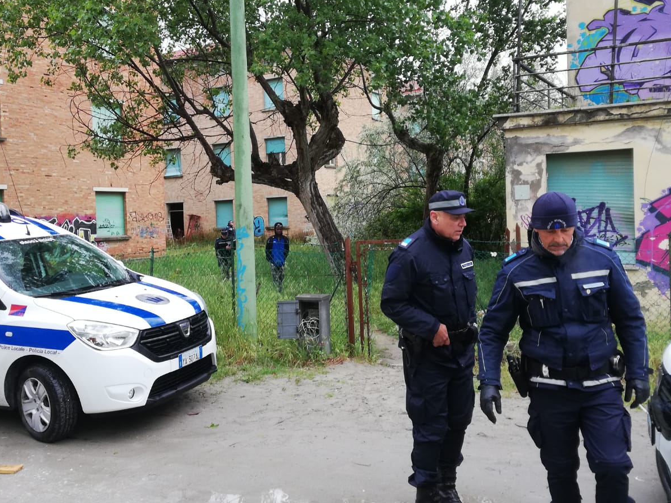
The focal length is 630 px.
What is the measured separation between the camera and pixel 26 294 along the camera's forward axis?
494 centimetres

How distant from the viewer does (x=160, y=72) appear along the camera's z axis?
1219 cm

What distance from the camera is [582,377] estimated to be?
9.56 feet

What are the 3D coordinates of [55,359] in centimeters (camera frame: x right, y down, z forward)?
(-211, 81, 471)

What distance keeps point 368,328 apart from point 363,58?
5.15 metres

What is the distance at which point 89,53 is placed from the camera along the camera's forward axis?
9550 mm

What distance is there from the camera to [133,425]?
17.3ft

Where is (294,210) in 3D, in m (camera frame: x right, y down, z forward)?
(-1.83, -1.84, 28.01)

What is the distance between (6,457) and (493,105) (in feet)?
41.0

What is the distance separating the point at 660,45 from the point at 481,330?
33.5 feet

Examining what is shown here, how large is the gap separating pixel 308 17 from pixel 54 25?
13.4ft

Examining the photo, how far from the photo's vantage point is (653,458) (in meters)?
4.39

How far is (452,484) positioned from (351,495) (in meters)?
0.64

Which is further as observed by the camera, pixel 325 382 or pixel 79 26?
pixel 79 26

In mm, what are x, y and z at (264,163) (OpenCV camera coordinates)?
(-1466, -1820, 12945)

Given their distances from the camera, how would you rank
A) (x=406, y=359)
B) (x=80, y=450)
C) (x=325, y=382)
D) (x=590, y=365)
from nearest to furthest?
(x=590, y=365), (x=406, y=359), (x=80, y=450), (x=325, y=382)

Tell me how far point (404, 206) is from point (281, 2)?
9.21m

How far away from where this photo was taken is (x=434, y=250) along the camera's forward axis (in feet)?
11.7

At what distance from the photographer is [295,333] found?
23.7 ft

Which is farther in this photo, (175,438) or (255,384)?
(255,384)

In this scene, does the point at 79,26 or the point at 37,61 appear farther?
the point at 37,61

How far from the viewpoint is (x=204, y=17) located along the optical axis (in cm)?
1151

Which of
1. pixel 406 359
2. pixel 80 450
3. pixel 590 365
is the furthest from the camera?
pixel 80 450
